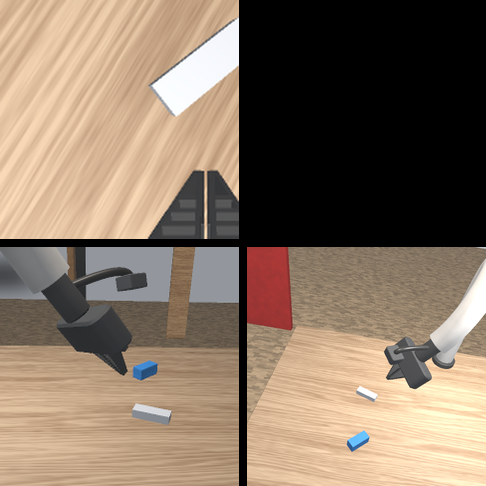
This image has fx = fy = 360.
1. Report the depth value at the block at (x=204, y=67).
20.4 centimeters
2. distance from camera to the spot at pixel (x=28, y=183)?
22.4 centimeters
3. What is the depth value of the spot at pixel (x=68, y=55)?
21.8 centimeters
